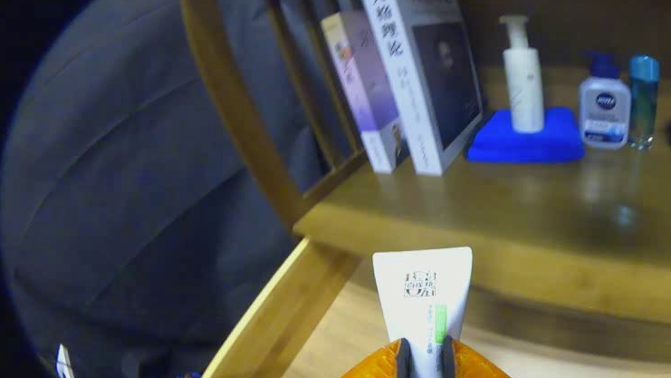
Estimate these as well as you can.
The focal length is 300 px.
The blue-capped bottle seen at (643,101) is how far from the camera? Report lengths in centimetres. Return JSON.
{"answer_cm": 18.0}

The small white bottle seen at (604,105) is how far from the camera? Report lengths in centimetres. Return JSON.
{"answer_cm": 21.2}

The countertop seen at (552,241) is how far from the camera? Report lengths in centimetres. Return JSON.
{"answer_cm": 17.8}

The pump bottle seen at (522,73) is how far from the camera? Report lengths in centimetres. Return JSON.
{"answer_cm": 27.2}

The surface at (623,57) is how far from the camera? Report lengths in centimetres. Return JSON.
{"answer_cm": 21.9}

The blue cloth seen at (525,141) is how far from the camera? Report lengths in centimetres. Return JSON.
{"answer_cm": 27.8}

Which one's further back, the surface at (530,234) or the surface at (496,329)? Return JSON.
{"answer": "surface at (496,329)"}

